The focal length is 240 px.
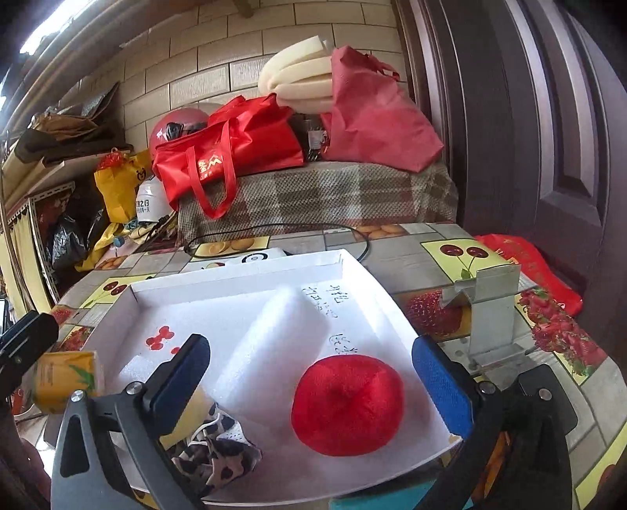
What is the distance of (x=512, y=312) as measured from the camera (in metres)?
0.163

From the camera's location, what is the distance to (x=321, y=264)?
0.290 m

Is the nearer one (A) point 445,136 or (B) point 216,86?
(A) point 445,136

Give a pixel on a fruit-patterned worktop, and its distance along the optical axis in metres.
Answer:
(400,255), 0.343 metres

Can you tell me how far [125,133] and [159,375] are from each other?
118.0cm

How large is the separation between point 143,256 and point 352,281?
1.544ft

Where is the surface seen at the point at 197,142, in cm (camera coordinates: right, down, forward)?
(-28.4, -30.7, 50.1)

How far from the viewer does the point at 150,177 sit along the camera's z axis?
62.8 cm

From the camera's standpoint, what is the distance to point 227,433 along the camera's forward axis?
10.2cm

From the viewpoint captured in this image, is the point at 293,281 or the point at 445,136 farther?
the point at 445,136

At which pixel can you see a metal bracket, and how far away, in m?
(490, 314), 0.164 m

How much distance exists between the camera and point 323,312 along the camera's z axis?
0.248 meters

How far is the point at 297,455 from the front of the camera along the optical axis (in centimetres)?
11.8

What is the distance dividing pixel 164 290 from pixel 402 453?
30.4 cm

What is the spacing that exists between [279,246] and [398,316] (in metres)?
0.283

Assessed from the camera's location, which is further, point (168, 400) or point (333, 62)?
point (333, 62)

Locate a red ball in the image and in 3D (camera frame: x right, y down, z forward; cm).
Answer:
(347, 406), at (1.9, 7.3, 10.9)

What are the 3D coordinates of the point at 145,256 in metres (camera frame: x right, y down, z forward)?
(-0.376, -0.020, 0.458)

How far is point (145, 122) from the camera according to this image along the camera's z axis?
0.706m

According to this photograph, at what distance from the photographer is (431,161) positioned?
43.9cm

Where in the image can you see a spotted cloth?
(214, 451)
